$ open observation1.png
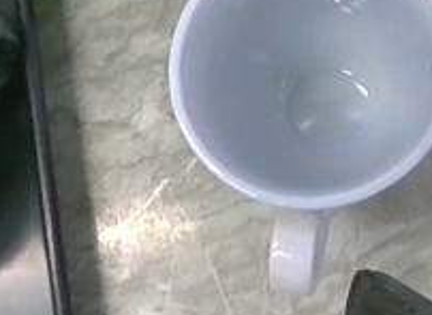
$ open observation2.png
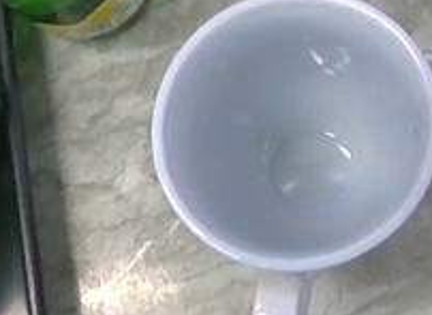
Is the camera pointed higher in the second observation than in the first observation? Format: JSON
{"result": "yes"}
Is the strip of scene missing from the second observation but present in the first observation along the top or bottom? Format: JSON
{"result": "bottom"}
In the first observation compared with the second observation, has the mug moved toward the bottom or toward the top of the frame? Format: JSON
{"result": "toward the top"}
